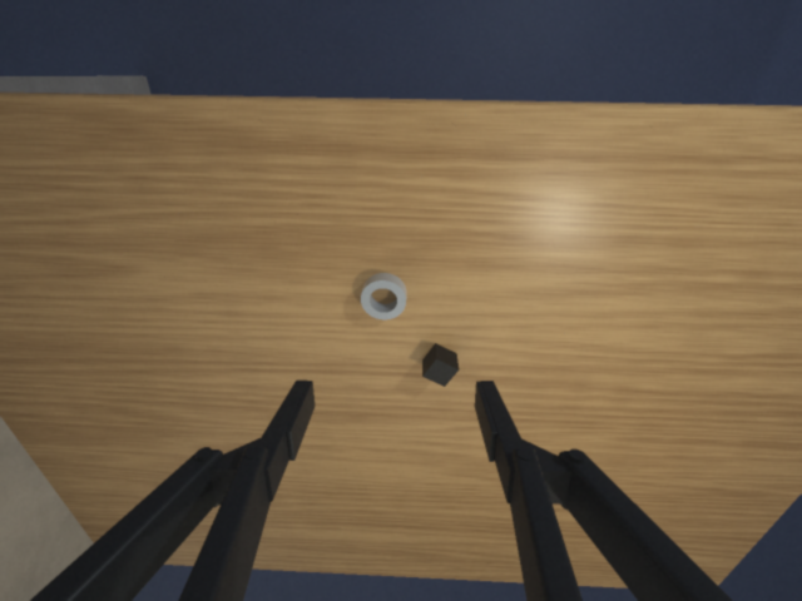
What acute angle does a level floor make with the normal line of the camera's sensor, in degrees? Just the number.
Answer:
59
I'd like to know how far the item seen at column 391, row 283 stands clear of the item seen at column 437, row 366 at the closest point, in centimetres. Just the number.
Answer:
6.9
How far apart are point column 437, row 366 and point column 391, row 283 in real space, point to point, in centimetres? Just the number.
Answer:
11.9
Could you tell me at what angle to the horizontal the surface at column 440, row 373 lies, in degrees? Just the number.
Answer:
0
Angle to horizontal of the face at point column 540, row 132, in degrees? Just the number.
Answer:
0
